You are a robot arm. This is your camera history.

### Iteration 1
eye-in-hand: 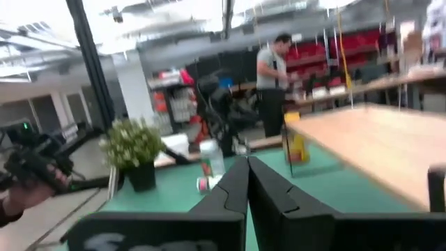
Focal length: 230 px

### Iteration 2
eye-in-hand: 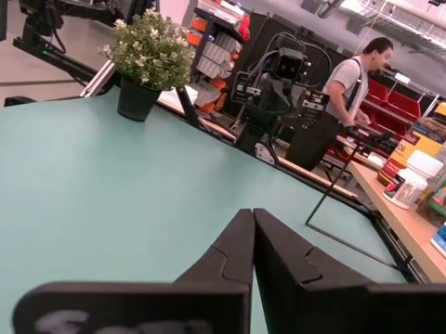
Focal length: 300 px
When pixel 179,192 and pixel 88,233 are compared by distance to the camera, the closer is pixel 88,233.
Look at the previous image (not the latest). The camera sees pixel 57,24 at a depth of 329 centimeters.
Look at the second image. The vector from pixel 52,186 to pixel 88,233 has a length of 9 centimeters.
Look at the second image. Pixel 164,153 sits 56 centimeters from the camera.
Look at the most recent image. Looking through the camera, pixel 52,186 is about 35 centimeters away.
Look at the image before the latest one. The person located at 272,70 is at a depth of 237 centimeters.
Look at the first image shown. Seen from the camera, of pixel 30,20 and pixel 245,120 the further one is pixel 30,20.
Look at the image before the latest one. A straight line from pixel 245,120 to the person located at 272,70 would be 193 centimeters long.
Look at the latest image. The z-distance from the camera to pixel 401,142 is 43 centimeters.
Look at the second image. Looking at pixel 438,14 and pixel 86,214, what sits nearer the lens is pixel 86,214.
